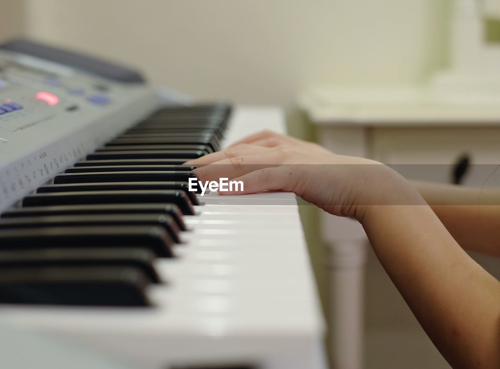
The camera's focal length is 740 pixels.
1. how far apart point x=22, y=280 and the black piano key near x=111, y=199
Close to 8.9 centimeters.
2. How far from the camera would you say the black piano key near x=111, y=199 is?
The depth is 36.2 centimeters.
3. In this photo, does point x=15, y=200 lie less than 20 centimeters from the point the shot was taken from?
no
